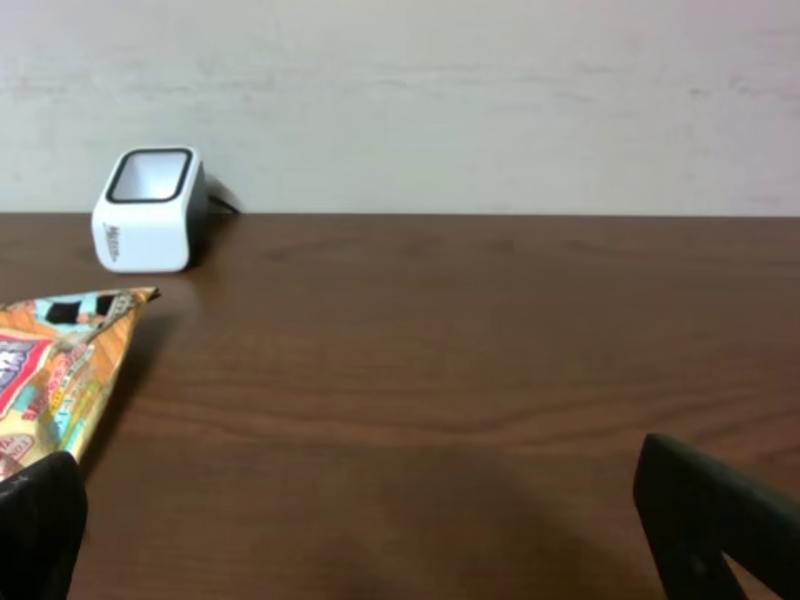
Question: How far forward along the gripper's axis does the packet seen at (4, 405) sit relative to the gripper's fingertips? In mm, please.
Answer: 175 millimetres

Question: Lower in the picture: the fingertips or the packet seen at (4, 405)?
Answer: the fingertips

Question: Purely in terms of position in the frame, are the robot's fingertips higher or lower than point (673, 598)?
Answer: higher

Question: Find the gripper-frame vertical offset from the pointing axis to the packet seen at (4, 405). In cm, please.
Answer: 10.9 centimetres down

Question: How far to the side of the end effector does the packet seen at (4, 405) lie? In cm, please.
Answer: 19.4 centimetres left

